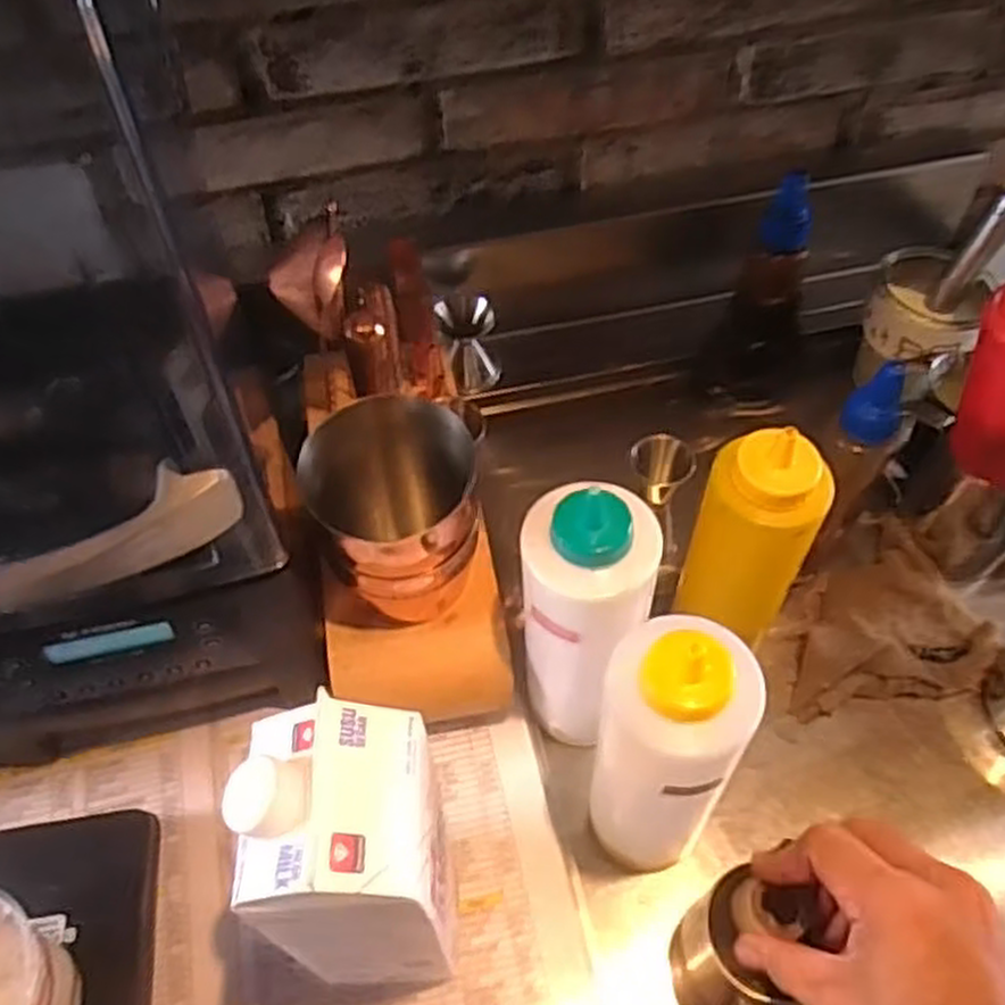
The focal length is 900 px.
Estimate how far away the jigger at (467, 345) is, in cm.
72.0
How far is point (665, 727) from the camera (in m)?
0.429
